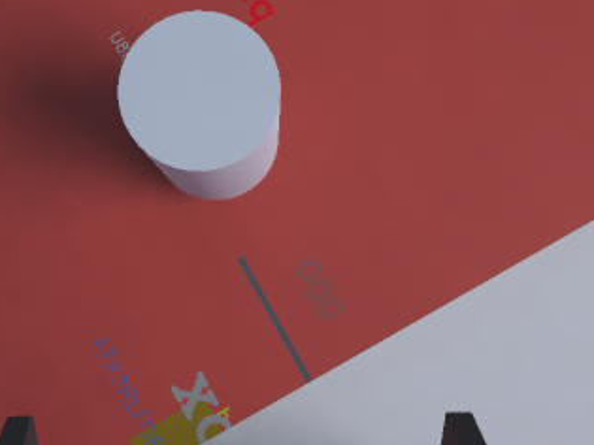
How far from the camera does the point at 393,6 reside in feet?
0.791

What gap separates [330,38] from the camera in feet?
0.788

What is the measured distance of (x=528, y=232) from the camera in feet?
0.782

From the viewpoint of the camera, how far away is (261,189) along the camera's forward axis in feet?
0.779

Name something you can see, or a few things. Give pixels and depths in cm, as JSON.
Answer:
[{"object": "cylinder", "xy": [202, 102], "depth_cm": 18.0}, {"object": "book", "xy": [379, 178], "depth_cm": 23.8}]

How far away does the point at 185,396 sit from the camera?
9.20 inches

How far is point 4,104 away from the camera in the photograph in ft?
0.778

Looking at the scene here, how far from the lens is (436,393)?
0.842 ft

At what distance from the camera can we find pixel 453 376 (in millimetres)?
257

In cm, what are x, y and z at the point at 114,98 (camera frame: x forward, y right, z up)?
(23.8, -4.4, 2.9)
